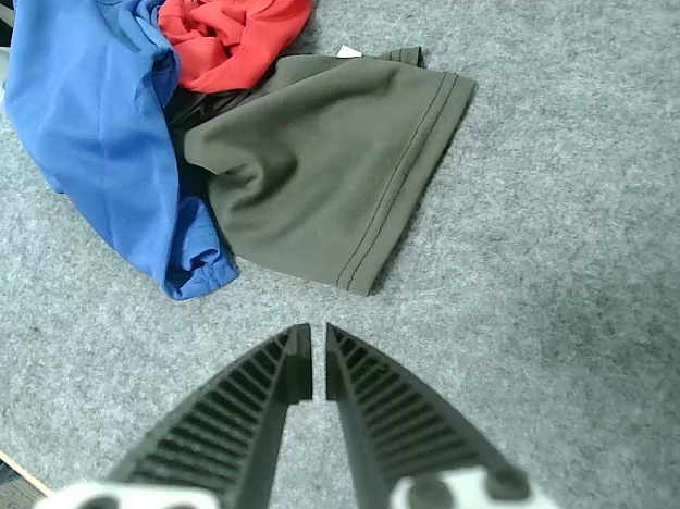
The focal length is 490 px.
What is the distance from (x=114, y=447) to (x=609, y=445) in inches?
10.65

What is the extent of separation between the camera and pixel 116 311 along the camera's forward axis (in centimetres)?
32.0

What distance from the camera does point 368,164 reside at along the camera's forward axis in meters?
0.282

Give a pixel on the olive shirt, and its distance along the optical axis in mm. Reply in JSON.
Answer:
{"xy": [319, 176], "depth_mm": 294}

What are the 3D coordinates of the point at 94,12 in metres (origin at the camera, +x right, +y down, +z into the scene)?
(-0.149, -0.147, 0.299)

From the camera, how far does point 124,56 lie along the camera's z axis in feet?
0.883

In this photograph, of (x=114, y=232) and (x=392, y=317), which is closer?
(x=392, y=317)

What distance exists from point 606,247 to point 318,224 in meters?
0.152

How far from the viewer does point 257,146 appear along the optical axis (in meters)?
0.291

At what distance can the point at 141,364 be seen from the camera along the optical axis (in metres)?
0.305

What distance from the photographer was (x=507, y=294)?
0.258 meters

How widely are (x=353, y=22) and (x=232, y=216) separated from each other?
0.154 metres

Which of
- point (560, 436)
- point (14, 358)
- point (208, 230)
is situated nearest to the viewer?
point (560, 436)

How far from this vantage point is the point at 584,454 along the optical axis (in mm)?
230

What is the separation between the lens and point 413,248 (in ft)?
0.909

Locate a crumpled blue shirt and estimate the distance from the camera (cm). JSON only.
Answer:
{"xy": [90, 123], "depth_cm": 27.9}

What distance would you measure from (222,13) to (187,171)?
0.101 meters

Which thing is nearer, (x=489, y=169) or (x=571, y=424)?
(x=571, y=424)

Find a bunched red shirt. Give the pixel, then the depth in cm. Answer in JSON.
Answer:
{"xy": [236, 32], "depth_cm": 30.6}

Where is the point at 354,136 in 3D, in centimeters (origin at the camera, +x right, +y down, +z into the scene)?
(0.8, -7.0, 29.0)
